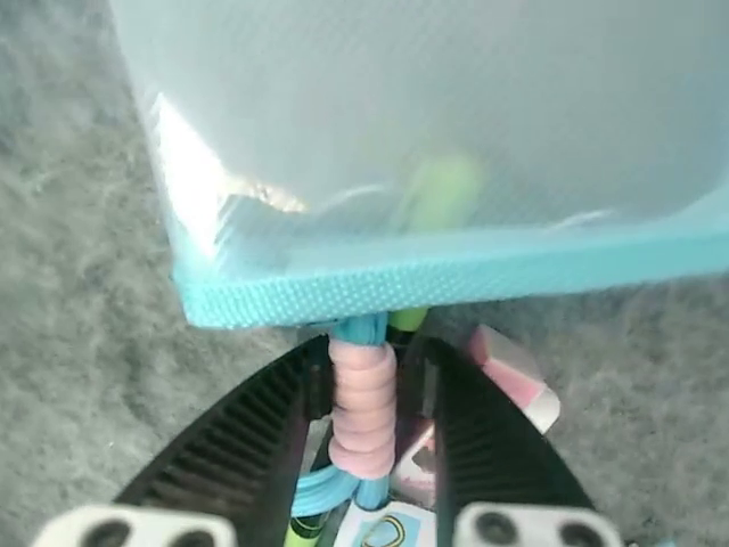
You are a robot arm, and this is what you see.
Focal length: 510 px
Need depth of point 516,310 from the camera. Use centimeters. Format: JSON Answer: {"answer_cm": 13.0}
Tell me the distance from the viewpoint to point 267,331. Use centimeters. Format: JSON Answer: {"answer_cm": 13.4}
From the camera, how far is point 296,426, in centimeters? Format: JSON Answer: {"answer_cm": 10.8}
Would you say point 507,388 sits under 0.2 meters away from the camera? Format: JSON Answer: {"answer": true}
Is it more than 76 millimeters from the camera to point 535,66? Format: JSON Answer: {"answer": true}
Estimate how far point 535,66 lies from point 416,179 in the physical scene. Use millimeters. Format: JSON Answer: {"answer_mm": 34}
